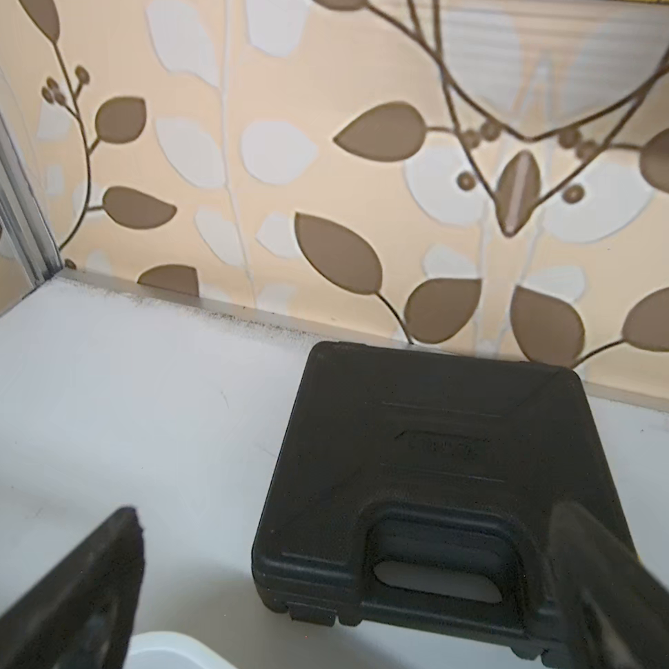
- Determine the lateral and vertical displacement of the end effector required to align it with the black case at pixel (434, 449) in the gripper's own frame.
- 6.4 cm right / 16.2 cm down
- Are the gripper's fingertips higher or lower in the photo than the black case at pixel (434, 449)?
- lower
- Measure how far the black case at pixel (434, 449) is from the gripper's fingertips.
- 24.9 cm
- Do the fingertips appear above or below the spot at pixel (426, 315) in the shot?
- below
